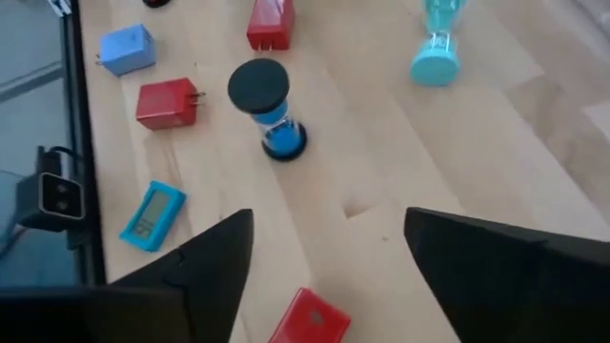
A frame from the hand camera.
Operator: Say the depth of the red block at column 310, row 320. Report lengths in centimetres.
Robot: 22.9 cm, roughly.
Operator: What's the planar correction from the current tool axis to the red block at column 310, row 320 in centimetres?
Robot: The move is 0.6 cm left and 12.9 cm down.
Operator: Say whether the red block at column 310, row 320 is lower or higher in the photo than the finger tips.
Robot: In the photo, the red block at column 310, row 320 appears lower than the finger tips.
